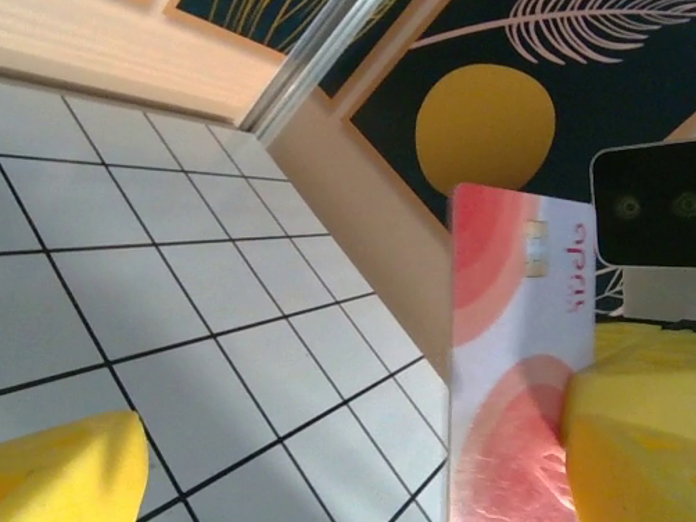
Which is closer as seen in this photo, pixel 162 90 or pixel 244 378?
pixel 244 378

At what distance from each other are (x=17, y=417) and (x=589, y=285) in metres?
0.31

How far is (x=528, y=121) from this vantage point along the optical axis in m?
0.66

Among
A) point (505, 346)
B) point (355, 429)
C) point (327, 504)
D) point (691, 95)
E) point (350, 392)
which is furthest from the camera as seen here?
point (691, 95)

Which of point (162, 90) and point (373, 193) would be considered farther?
point (373, 193)

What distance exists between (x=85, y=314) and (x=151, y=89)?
0.38 metres

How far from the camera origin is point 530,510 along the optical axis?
10.9 cm

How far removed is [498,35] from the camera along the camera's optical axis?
672mm

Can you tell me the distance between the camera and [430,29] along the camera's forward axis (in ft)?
2.34

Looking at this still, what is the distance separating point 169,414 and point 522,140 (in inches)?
20.11

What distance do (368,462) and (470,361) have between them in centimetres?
41.1

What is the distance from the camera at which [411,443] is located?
53.9cm

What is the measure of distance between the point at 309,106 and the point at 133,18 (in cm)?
29.4

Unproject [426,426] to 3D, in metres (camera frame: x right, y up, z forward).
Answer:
(0.082, -0.172, 0.577)

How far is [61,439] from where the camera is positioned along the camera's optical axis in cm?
8.1

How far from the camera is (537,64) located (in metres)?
0.65

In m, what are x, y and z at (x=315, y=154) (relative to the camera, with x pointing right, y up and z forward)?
(-0.048, 0.157, 0.805)

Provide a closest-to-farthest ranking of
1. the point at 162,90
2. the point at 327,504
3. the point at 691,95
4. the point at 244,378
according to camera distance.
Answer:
1. the point at 327,504
2. the point at 244,378
3. the point at 691,95
4. the point at 162,90

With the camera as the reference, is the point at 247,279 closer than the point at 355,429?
No

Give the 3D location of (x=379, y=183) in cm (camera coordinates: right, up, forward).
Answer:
(4.3, 10.7, 76.0)

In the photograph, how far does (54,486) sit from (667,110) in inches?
26.69

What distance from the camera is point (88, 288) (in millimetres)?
400

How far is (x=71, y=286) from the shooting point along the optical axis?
39.0 cm
